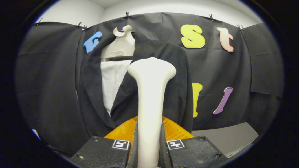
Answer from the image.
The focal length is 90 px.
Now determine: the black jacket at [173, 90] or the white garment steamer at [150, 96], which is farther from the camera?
The black jacket

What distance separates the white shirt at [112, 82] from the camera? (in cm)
23.5 centimetres

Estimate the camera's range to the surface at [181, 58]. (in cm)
22.7 centimetres

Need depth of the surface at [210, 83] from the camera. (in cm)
57.2 centimetres

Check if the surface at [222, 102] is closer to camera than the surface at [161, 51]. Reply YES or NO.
NO

